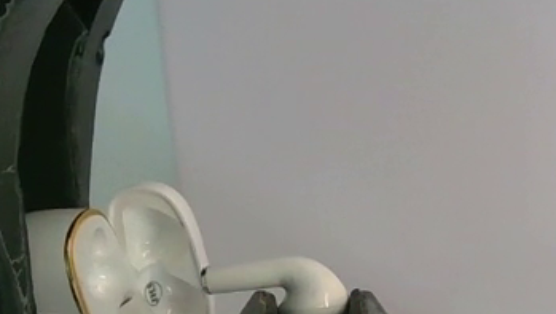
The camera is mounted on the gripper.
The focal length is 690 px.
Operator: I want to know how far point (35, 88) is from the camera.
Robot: Roughly 16.3cm.
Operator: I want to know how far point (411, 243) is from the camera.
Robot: Roughly 74.6cm.
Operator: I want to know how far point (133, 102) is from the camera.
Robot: Roughly 77.7cm.
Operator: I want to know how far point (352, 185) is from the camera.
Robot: Roughly 77.8cm.
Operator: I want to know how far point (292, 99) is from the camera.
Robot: Roughly 81.9cm.
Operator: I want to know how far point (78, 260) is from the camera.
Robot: Roughly 16.3cm.
